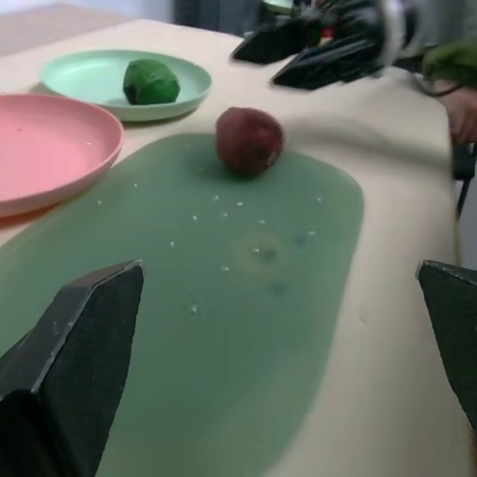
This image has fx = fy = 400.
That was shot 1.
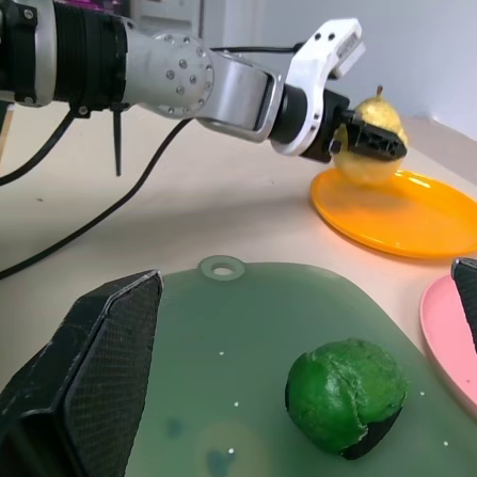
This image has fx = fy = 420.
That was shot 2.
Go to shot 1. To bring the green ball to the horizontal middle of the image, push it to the right.
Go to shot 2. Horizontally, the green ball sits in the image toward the right.
